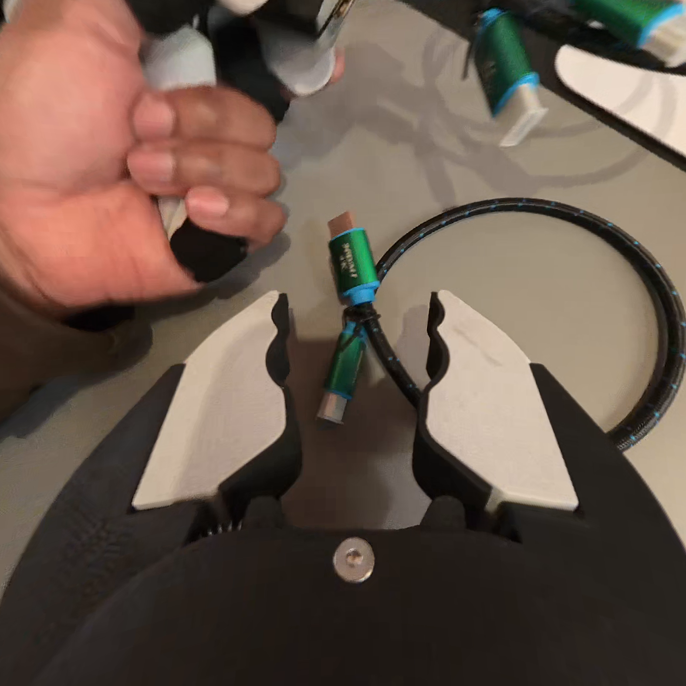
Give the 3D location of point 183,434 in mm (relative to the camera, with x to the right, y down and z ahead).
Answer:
(-33, 19, 76)

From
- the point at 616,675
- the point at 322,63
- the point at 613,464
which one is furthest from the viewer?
the point at 322,63

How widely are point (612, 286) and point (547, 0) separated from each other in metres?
0.119

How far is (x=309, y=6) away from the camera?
116 millimetres

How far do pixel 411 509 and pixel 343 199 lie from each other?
156mm

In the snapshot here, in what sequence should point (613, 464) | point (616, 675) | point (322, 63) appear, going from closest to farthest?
point (616, 675), point (613, 464), point (322, 63)

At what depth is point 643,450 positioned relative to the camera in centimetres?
13.8

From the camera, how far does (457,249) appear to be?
0.566ft

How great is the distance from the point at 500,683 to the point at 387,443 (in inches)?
4.39

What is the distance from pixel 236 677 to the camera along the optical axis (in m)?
0.044

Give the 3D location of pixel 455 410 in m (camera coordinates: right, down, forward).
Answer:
(0.026, 0.015, 0.078)

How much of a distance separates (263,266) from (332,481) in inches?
4.33

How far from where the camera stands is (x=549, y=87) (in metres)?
0.192

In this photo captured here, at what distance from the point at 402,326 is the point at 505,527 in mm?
111

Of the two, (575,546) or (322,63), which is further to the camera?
(322,63)

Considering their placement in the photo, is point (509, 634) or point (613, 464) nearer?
point (509, 634)

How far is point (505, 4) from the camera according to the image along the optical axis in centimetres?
10.4

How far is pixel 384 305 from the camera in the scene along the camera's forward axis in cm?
17.0

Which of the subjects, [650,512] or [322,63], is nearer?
[650,512]

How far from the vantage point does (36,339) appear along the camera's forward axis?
12.8cm

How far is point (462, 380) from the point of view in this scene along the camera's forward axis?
8.5cm

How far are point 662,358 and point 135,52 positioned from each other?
0.235m

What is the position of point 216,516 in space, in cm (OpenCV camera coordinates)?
(-2.2, 3.1, 6.8)
